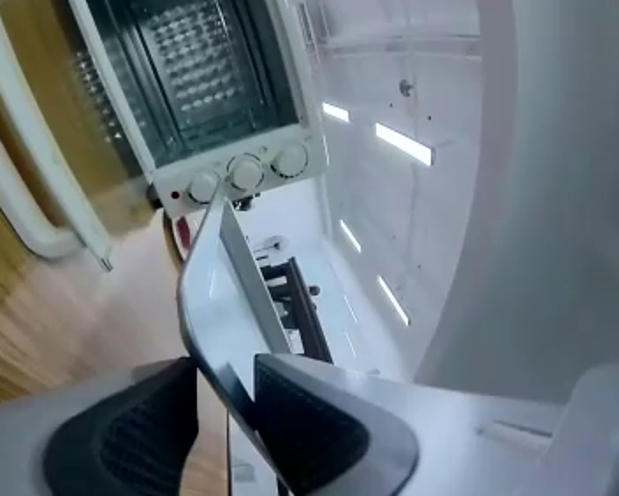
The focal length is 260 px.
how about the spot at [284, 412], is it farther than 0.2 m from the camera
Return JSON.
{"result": false}

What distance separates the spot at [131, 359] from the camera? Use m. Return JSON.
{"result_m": 0.217}

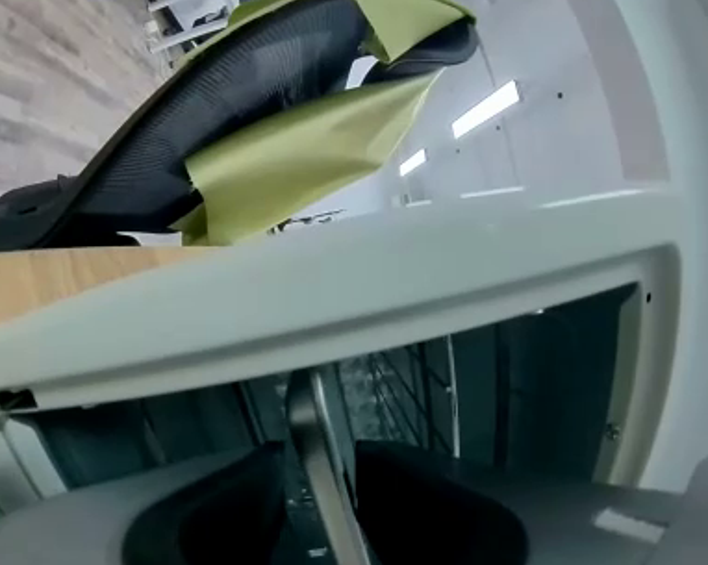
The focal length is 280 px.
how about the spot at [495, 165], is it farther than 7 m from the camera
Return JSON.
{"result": false}

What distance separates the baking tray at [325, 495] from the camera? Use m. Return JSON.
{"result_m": 0.077}

